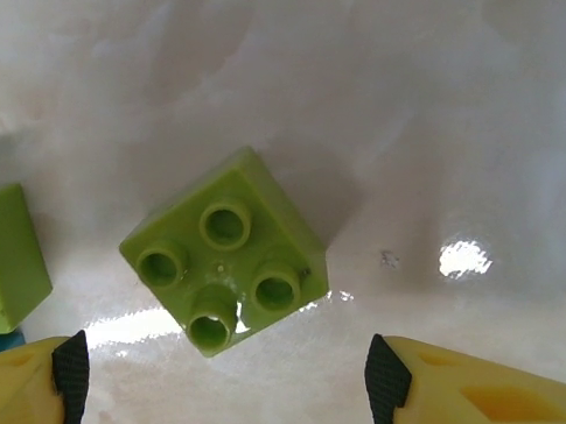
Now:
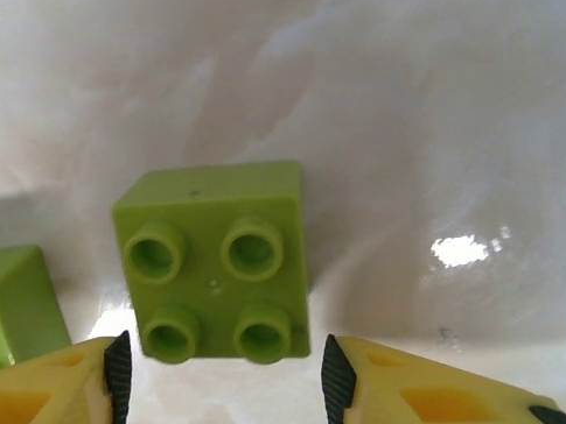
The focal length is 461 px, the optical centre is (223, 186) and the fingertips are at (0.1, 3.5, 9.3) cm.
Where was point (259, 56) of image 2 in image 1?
out of view
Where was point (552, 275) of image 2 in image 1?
[482, 199]
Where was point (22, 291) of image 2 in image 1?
[3, 223]
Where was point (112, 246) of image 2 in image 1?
[85, 181]
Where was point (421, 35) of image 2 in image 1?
out of view
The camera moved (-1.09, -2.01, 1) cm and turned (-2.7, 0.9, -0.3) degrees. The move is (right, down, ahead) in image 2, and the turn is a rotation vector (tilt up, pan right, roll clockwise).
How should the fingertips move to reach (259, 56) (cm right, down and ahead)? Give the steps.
Same point in image 1: out of view, so can't triangulate
Depth by eye ≈ 8.4 cm
Right of the camera = (x - centre x) * depth / focal length = (259 - 223) * 8.4 / 461 = 0.7 cm
Down from the camera = (y - centre y) * depth / focal length = (56 - 186) * 8.4 / 461 = -2.4 cm
Offset = (right, down, depth) - fingertips = (0.7, -2.4, 8.4) - (0.1, 3.5, 9.3) = (0.6, -5.9, -0.9) cm
Between the fingers? no
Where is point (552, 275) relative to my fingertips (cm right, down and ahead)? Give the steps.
Same point in image 1: (482, 199)
Lens distortion: small
Corrected for the turn = (482, 199) rotated by (2.7, -0.9, 0.3) degrees = (472, 179)
Parallax in y = 179 - 275 = -96 px
Pixels from centre = 179 - 186 = -7 px
Depth = (focal length * move down - pixels from centre * move ahead) / parallax = (461 * (-2.01) - (-7) * 1) / (-96) = (-926.61 - (-7)) / (-96) = -919.61 / (-96) = 9.6 cm
Right of the camera ≈ 7.0 cm
Down from the camera ≈ 1.9 cm
Offset = (right, down, depth) - fingertips = (7.0, 1.9, 9.6) - (0.1, 3.5, 9.3) = (6.9, -1.6, 0.3) cm
Between the fingers? no
